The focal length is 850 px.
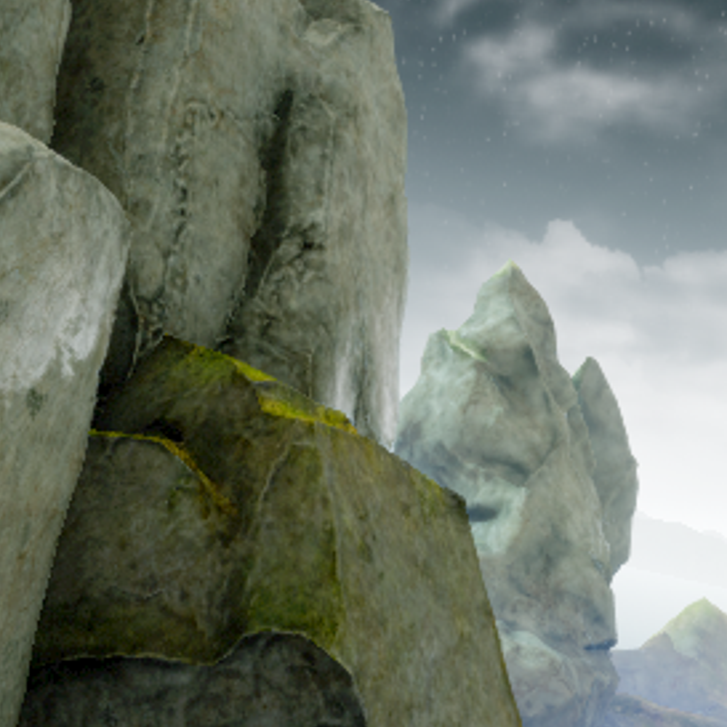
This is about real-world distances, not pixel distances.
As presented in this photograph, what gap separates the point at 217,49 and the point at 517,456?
49871mm

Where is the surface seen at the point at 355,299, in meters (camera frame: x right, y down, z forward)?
(-0.10, -1.13, 13.84)

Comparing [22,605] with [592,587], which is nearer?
[22,605]

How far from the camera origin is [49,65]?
9245 millimetres

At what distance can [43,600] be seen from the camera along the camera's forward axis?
25.0 ft

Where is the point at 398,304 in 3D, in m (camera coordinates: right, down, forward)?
(0.70, -1.25, 16.51)

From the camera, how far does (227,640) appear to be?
7.79 metres

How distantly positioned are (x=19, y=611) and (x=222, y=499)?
7.46 ft

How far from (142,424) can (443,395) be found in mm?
53277

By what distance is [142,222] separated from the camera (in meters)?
10.5

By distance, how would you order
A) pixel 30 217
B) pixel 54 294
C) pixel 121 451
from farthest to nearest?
pixel 121 451 → pixel 54 294 → pixel 30 217

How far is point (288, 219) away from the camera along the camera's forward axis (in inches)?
490

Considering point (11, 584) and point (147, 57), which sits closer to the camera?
point (11, 584)

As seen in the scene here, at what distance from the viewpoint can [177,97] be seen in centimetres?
1068

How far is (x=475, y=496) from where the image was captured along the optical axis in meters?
58.2

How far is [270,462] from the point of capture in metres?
8.71

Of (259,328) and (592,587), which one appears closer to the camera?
(259,328)

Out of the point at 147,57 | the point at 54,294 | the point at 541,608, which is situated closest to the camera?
the point at 54,294

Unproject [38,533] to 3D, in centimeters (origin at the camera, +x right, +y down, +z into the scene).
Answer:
(-233, 114, 673)

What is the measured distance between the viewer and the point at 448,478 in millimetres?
60118

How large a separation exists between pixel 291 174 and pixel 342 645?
278 inches

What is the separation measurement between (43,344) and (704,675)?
7527 centimetres

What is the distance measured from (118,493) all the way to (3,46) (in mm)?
4622
